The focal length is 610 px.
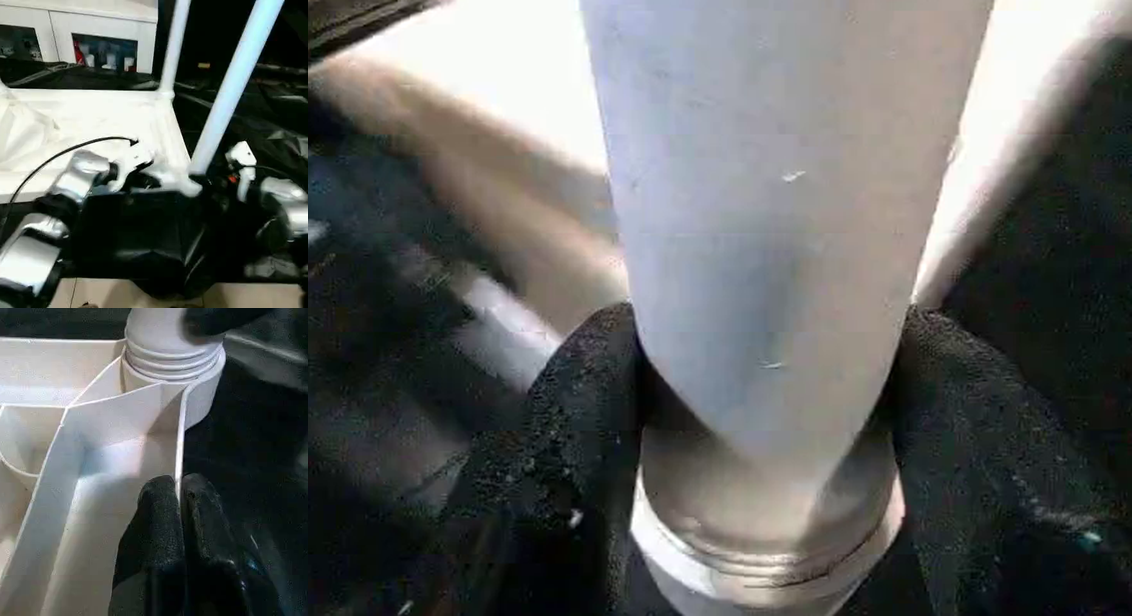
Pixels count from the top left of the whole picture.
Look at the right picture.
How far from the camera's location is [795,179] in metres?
0.058

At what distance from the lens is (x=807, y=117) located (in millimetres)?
54

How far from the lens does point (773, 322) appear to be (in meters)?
0.069

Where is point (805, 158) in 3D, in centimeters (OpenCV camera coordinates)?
(0.8, -1.4, 5.6)

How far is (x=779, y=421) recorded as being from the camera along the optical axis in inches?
3.12

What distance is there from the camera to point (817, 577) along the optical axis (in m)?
0.094

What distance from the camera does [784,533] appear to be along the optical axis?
0.299ft

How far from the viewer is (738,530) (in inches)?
3.61

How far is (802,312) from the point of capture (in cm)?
6.8

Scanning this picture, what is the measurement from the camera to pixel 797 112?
0.176ft
